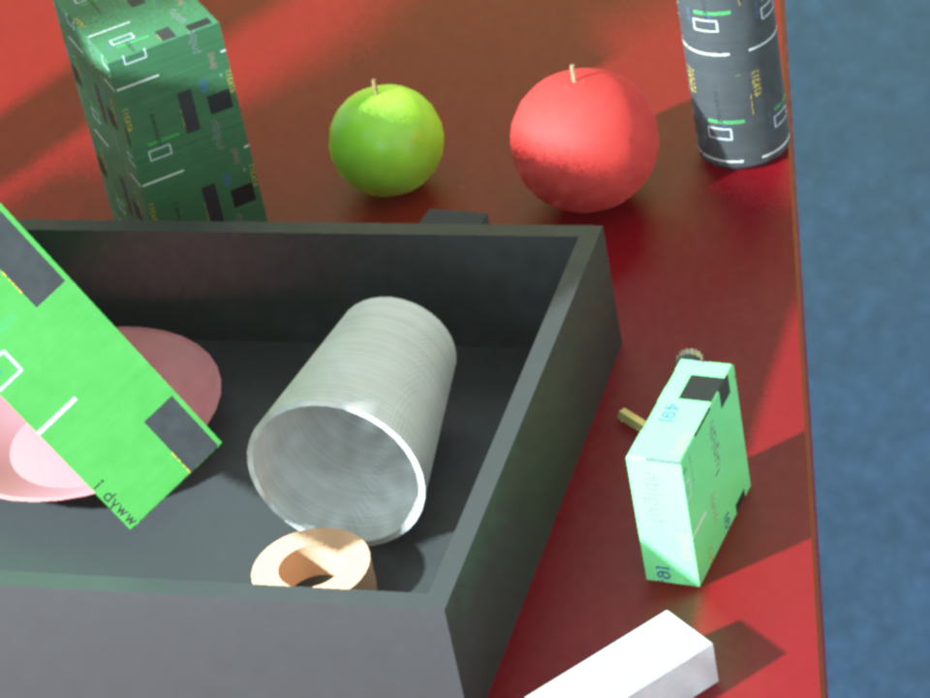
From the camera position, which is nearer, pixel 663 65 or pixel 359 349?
pixel 359 349

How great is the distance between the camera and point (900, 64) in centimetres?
333.5

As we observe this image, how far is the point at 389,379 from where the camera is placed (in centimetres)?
140.3

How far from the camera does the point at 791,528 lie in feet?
4.552

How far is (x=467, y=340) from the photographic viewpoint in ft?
5.082

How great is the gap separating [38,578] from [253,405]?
9.36 inches

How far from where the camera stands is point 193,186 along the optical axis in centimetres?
162.0

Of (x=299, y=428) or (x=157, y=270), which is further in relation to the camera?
(x=157, y=270)

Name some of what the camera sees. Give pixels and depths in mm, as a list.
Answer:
- cup [345,450]: 1467 mm

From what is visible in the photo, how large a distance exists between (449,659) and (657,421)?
0.515 feet

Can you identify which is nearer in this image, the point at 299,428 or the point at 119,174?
the point at 299,428

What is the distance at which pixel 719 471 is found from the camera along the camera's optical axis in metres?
1.373

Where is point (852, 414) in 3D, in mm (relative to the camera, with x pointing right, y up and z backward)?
(375, -63, -2815)

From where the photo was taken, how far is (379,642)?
1.287m

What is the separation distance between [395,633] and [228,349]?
34.6 centimetres

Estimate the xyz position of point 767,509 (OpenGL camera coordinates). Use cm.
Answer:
(14.6, -7.7, -140.2)

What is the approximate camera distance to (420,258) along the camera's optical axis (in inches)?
60.01

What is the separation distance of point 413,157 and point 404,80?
0.155 m
